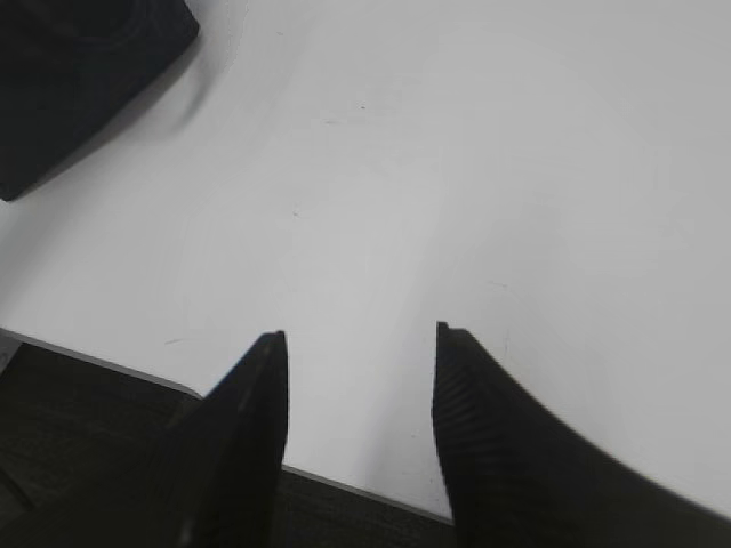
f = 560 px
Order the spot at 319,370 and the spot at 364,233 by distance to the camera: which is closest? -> spot at 319,370
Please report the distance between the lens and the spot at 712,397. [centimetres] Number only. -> 34.9
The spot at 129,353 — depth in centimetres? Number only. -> 35.5
